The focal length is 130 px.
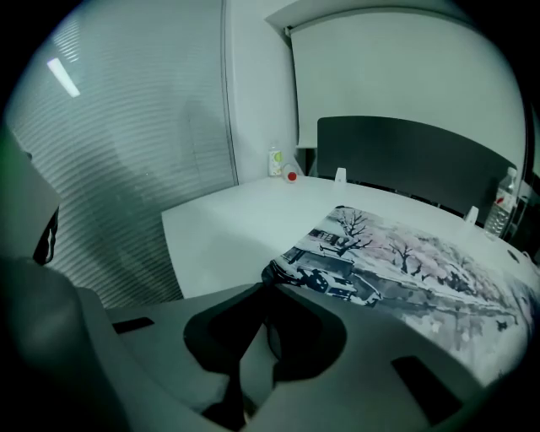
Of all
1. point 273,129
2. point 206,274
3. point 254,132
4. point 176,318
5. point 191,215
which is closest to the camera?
point 176,318

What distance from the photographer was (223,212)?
0.977ft

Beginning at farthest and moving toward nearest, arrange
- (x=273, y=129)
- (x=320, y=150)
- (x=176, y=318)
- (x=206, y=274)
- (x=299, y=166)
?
(x=299, y=166), (x=273, y=129), (x=320, y=150), (x=206, y=274), (x=176, y=318)

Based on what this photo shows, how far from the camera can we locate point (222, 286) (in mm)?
126

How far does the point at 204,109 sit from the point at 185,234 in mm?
468

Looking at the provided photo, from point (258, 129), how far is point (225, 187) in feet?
1.020

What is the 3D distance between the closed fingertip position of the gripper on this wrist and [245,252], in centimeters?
7.0

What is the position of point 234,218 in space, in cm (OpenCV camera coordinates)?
(-7.3, -0.1, 26.4)

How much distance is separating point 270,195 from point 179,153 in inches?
13.94

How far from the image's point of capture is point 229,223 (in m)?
0.248

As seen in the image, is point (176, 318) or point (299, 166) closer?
point (176, 318)

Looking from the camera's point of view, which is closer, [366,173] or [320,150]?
[366,173]

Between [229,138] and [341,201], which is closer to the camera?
[341,201]

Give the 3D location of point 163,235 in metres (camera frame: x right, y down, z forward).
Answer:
(-0.396, 0.065, 0.398)

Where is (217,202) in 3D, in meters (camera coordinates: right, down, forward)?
(-0.154, -0.049, 0.365)

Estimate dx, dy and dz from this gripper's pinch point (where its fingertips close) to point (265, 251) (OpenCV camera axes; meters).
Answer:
(0.002, -0.008, 0.064)

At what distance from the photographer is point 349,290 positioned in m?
0.107

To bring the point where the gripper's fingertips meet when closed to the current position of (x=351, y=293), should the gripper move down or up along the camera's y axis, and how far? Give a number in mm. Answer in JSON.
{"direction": "down", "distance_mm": 21}

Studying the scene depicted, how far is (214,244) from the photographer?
0.193 meters

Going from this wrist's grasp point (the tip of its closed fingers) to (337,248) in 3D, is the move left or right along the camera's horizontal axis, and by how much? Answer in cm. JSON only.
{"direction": "right", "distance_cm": 10.1}

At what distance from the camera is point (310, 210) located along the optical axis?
10.54 inches

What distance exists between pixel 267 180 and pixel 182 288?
500mm

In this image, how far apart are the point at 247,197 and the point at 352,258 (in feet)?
1.001

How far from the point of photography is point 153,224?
366 millimetres

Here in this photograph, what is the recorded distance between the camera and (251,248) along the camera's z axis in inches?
7.02

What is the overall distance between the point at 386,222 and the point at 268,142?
59.5 cm

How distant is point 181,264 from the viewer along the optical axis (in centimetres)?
15.5
